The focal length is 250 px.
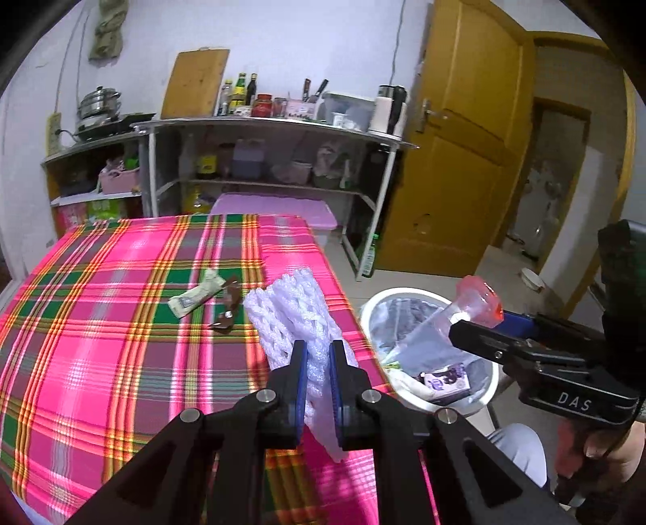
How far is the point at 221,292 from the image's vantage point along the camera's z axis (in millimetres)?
297

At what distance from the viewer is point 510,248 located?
94.28 inches

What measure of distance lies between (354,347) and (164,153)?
3.851 ft

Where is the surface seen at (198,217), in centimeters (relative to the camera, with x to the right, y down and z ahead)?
(-25.2, -13.4, 45.9)

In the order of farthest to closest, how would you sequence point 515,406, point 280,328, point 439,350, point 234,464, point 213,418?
point 515,406
point 439,350
point 280,328
point 213,418
point 234,464

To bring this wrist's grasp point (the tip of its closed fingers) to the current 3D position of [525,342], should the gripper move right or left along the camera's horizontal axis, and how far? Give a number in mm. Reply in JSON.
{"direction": "right", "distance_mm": 116}

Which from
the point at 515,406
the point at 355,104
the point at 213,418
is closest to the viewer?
the point at 213,418

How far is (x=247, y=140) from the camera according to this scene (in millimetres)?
1046

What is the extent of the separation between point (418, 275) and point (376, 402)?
1494mm

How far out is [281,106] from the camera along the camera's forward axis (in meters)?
1.009

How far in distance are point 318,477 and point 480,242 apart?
169.0cm

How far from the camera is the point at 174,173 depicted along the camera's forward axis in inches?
40.38

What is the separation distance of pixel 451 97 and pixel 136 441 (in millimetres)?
1486

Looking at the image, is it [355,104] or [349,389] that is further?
[355,104]

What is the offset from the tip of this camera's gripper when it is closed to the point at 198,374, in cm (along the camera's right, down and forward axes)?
(-11.4, 5.1, 7.1)

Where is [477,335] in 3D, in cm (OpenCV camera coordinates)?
(9.7, 3.3, 12.8)

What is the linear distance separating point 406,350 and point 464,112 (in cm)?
121.8

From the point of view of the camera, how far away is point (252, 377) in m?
0.213

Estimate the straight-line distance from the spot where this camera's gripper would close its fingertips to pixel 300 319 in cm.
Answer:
1.8

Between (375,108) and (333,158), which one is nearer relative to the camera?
(375,108)

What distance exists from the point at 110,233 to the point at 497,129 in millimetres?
1710

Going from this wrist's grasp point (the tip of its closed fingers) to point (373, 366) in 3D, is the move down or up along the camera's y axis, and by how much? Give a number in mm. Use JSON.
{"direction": "down", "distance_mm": 54}

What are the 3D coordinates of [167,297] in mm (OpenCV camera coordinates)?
(-192, 19, 271)

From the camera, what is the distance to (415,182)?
110.7 centimetres

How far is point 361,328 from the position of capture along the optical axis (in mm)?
292

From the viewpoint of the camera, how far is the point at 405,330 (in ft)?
1.507

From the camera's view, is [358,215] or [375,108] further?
[358,215]
